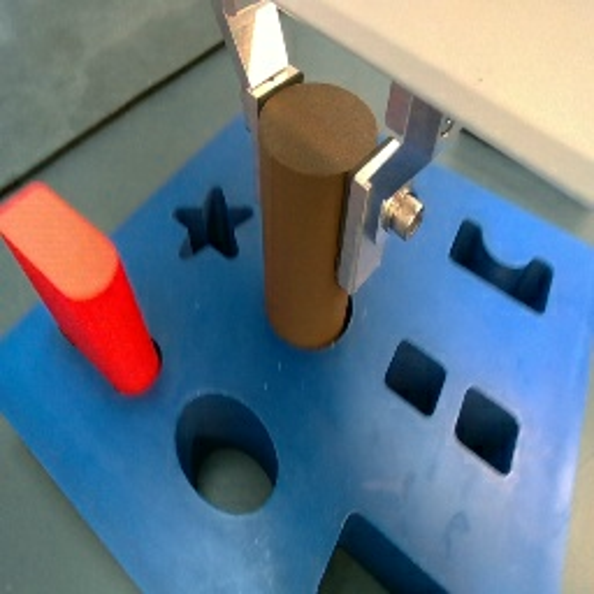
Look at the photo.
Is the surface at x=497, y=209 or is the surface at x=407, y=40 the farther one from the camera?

the surface at x=497, y=209

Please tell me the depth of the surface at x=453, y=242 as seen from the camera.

around 8.6 inches

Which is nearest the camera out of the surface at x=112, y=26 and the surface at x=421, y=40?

the surface at x=421, y=40

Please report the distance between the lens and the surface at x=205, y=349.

around 6.5 inches

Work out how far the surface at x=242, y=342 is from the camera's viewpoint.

around 6.6 inches

